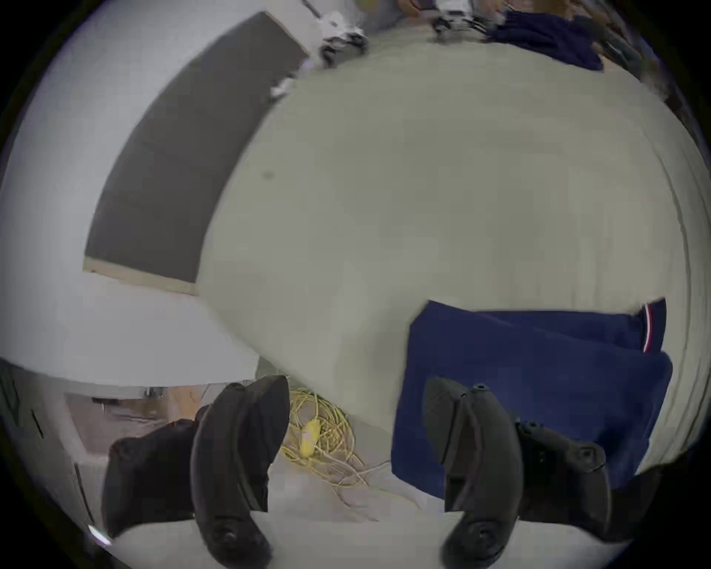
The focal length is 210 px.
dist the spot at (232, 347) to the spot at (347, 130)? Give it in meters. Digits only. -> 0.924
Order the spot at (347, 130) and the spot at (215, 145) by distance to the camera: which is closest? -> spot at (347, 130)
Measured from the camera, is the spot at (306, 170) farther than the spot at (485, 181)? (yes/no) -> Yes
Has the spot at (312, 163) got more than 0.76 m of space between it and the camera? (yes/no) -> No
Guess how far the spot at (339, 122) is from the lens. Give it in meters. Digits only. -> 0.378
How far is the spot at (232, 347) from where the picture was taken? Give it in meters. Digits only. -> 0.815
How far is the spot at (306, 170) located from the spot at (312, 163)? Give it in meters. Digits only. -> 0.021
